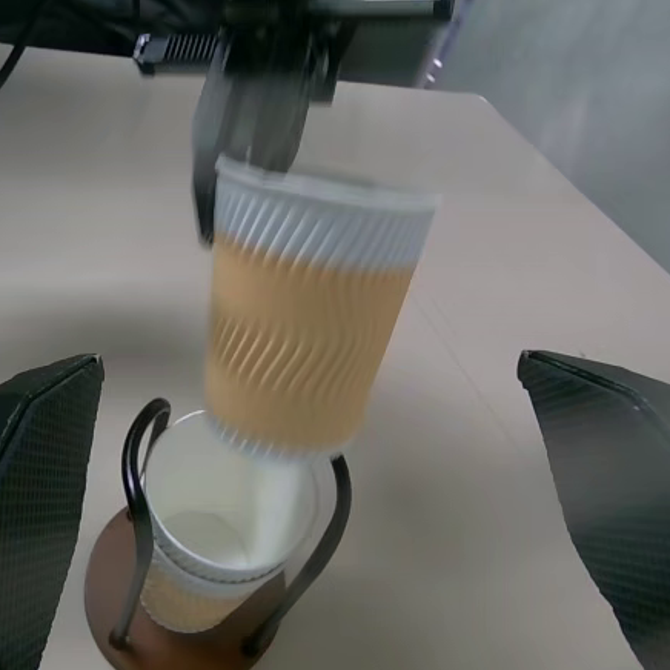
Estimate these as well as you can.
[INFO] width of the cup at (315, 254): 5.5 centimetres.
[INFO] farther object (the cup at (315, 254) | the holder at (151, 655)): The holder.
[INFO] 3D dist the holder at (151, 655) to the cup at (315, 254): 22.5 centimetres.
